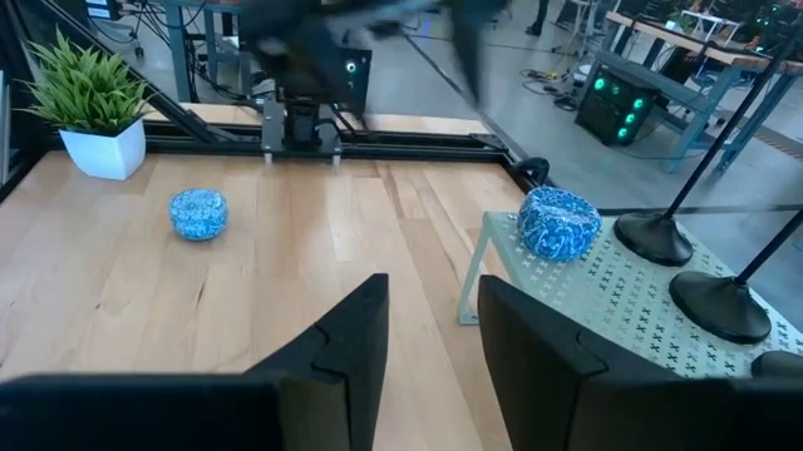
Operator: Width of the blue patterned tin @ column 561, row 223 please. Give it in m.
Robot: about 0.060 m
Operator: Distance of the blue patterned tin @ column 561, row 223 from the lens (m)?
Robot: about 0.307 m
